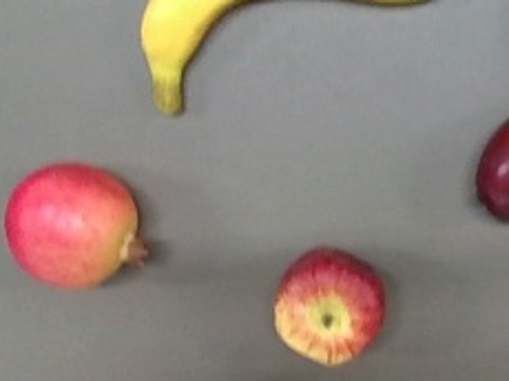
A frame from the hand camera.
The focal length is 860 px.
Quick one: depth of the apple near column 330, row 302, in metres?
0.512 m

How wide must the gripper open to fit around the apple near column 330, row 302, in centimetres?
6.7 cm

